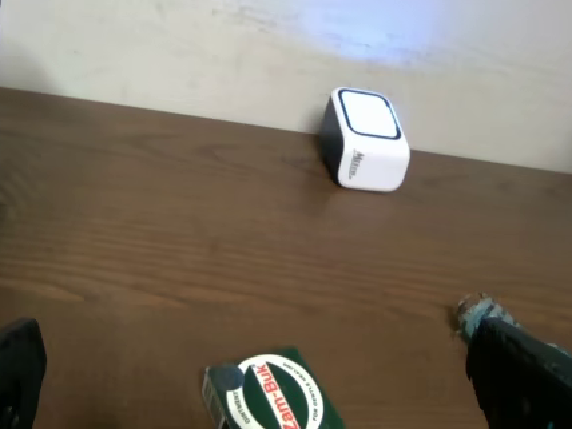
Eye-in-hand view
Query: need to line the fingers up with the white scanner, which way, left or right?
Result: Right.
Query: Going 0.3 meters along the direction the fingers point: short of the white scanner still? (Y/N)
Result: Y.
